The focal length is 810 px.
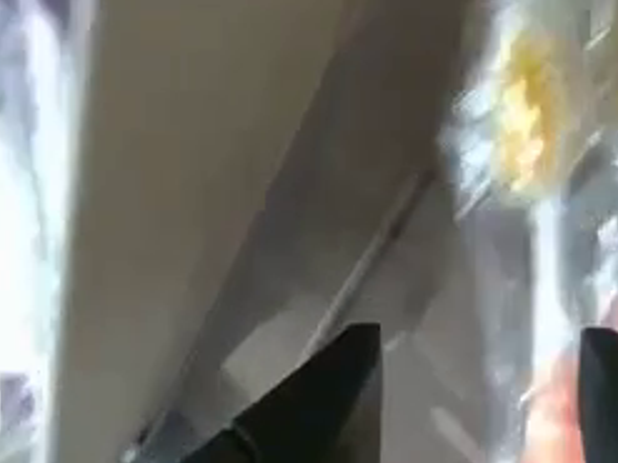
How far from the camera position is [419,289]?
0.187 meters

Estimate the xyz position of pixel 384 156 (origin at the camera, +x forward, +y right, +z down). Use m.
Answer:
(0.180, 0.017, -0.017)

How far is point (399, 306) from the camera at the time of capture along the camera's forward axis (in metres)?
0.192

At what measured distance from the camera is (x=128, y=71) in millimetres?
118

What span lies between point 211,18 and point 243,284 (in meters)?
0.097

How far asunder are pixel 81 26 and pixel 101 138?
0.017 metres

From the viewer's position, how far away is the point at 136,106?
123mm

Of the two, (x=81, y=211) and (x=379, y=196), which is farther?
(x=379, y=196)

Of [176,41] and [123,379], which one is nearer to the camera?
[176,41]

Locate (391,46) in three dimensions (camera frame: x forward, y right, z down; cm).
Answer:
(17.0, 1.8, -3.9)

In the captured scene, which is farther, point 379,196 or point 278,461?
point 379,196

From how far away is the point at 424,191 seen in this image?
178mm

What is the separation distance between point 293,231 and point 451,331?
4.6cm

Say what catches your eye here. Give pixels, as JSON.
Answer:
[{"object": "wrapped orange toothbrush", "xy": [584, 221]}]

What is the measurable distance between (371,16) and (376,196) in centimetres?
4.0

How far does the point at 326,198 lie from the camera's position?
0.193 m

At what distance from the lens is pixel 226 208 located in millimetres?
168

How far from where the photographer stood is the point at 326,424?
0.076 m
